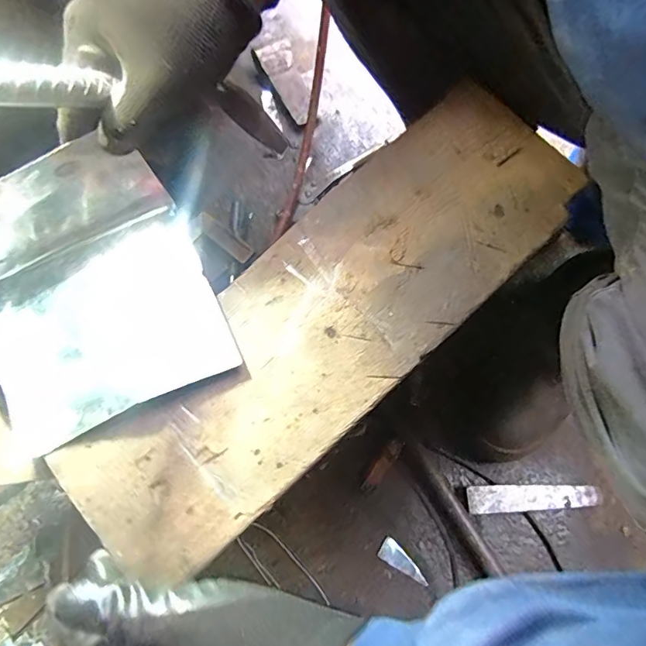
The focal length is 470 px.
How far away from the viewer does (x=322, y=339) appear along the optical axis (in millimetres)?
368

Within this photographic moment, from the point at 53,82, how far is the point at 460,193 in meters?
0.309

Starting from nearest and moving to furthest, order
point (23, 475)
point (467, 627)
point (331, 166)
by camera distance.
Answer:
point (467, 627), point (23, 475), point (331, 166)

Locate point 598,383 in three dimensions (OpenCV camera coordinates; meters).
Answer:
(0.164, 0.036, 0.281)

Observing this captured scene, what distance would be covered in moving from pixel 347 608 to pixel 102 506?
1.213ft

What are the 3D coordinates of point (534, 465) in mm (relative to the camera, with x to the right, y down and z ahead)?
(281, 190, 625)

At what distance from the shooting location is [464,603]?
0.241 metres

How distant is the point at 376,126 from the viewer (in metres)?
0.788

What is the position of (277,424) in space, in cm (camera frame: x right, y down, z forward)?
(-3.3, 7.5, 34.8)

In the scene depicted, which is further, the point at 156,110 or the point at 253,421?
the point at 253,421

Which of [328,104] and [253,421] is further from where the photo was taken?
[328,104]

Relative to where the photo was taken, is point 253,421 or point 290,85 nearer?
point 253,421

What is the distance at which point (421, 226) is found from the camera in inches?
15.78

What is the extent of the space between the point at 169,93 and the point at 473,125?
27.2 cm

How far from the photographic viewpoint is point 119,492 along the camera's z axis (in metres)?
0.332

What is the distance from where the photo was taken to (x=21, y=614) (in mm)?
560

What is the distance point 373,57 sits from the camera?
54.0 cm

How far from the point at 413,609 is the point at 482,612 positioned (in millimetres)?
378

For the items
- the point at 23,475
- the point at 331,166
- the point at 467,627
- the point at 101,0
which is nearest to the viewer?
the point at 467,627

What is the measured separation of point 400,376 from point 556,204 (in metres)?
0.207

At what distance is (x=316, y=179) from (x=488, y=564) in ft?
1.900

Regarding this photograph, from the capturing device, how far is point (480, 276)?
388 mm

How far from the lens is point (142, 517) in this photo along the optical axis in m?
0.327
